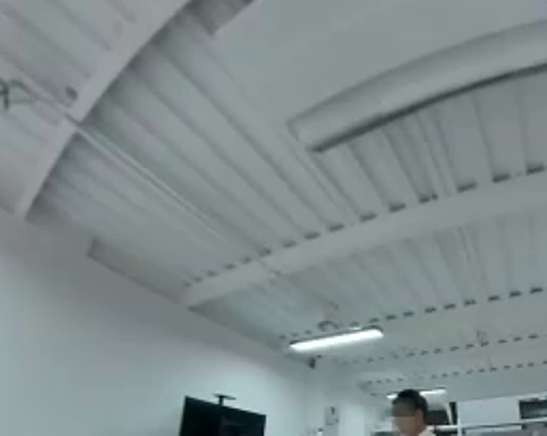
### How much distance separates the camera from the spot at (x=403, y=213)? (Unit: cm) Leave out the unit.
220.5

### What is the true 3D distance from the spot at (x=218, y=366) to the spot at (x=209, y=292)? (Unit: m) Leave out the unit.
1.079

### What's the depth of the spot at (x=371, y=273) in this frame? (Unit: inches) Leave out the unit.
116.5

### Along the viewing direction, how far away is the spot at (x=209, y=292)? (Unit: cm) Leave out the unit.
335.0

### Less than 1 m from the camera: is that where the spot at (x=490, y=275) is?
Nope.

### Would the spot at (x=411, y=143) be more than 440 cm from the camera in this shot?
Nope.

